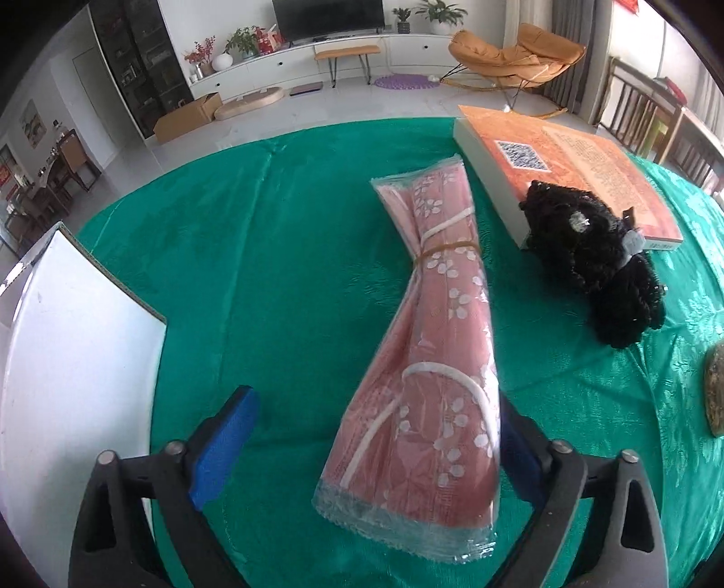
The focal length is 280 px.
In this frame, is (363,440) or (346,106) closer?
(363,440)

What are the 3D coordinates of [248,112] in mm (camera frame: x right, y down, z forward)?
(-909, -1540, 1611)

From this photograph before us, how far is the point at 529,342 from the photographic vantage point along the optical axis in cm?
11.5

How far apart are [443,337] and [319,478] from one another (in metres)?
0.075

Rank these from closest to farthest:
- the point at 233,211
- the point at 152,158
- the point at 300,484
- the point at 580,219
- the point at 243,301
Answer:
the point at 580,219, the point at 300,484, the point at 243,301, the point at 233,211, the point at 152,158

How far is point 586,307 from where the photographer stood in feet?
0.388

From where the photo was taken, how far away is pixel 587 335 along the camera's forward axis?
112 mm

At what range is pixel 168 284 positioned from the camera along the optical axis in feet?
0.512

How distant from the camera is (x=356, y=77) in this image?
168.8cm

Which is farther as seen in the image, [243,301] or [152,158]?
[152,158]

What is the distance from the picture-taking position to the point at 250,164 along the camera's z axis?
209 mm

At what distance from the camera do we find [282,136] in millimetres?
227

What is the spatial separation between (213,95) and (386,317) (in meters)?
2.683

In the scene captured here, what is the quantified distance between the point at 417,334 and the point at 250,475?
0.094 m

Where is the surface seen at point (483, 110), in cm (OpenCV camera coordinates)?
(9.7, -16.6, 17.1)

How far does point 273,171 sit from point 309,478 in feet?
0.700

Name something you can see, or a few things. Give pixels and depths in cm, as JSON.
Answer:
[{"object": "pink packet", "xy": [435, 362], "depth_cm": 8.5}]

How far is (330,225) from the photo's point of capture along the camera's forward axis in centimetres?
16.0
